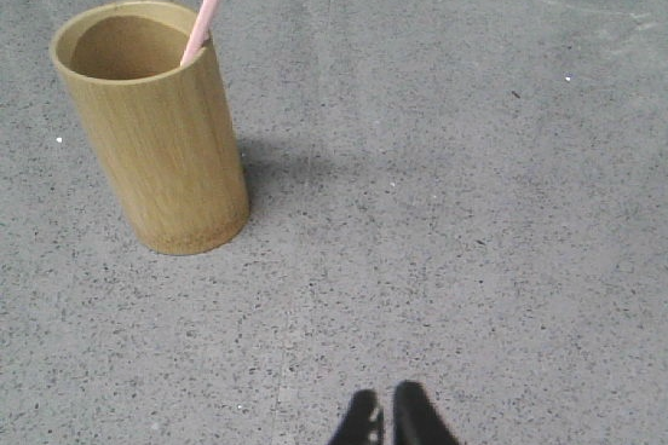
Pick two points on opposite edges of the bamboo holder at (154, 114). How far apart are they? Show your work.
True size ≈ 7.7 cm
Edge pixels: (95, 154), (224, 95)
Size in the image = √((224 - 95)² + (154 - 95)²) = 142 px
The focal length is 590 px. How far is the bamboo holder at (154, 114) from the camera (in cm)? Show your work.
Depth = focal length · true size / size in the image = 590 · 7.7 / 142 = 32.0 cm
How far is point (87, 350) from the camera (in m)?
0.337
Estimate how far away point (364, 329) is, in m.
0.348
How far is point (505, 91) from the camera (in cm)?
50.3
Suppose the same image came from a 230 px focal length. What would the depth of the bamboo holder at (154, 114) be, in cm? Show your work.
Depth = focal length · true size / size in the image = 230 · 7.7 / 142 = 12.5 cm
